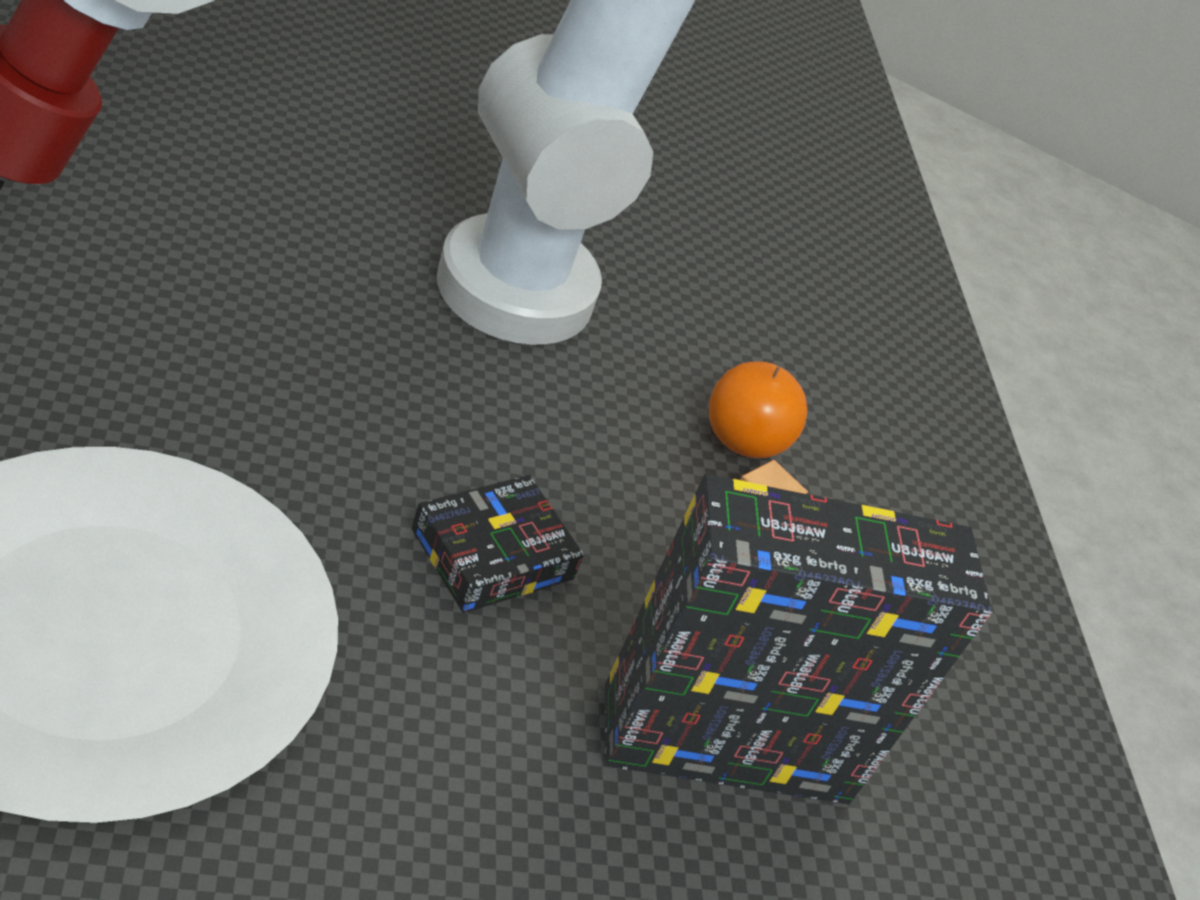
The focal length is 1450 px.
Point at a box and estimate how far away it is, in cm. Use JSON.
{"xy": [790, 640], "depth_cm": 78.5}
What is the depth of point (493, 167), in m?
1.277
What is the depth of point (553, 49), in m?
1.004
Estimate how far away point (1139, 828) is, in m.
0.953
